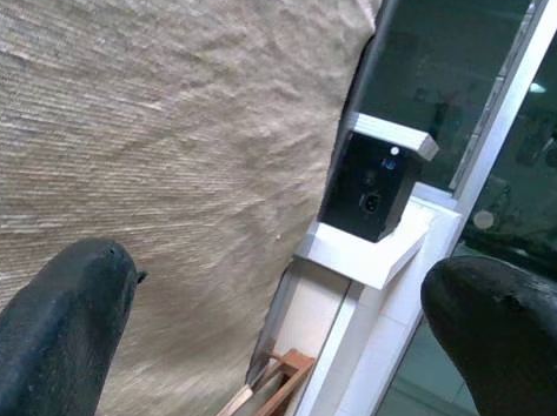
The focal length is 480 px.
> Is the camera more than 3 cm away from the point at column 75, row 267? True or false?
True
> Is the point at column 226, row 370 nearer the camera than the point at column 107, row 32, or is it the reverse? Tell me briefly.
Should be the point at column 107, row 32.
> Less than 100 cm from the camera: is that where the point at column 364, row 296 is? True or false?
True
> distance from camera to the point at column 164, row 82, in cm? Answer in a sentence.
I'd estimate 16.5 cm.
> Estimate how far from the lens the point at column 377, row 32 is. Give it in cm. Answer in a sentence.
It's about 38.1 cm away.
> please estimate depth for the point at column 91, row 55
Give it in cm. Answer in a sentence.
The point at column 91, row 55 sits about 13.5 cm away.
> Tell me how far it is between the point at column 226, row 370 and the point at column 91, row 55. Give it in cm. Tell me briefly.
27.4 cm
